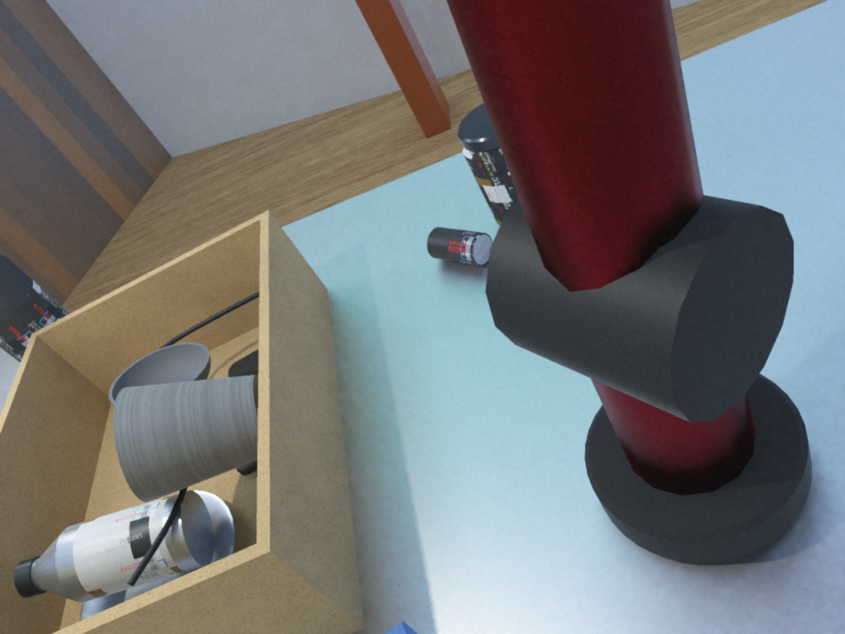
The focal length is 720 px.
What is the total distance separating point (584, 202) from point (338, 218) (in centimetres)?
64.5

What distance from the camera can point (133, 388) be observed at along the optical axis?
21.84 inches

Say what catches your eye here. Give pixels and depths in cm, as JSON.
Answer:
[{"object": "bottle", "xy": [120, 550], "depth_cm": 56.1}]

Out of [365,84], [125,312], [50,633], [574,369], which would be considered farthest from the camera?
[365,84]

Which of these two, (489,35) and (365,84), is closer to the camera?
(489,35)

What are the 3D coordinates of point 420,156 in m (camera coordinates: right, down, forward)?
(-0.008, -0.611, 2.757)

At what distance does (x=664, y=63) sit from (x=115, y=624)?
44.6 cm

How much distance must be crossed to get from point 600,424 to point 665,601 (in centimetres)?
11.7

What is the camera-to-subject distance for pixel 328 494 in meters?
0.557

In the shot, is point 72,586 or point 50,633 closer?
point 72,586

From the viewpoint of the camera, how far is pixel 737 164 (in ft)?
2.174

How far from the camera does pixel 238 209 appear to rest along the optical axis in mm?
3140

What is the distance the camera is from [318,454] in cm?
57.5

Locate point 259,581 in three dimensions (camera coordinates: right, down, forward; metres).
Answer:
(-0.102, 0.166, 0.453)

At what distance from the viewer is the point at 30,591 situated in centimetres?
58.2

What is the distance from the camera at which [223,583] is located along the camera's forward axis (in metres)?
0.448

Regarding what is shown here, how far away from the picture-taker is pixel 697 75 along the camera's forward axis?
78.3 cm

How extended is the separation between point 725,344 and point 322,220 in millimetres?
665
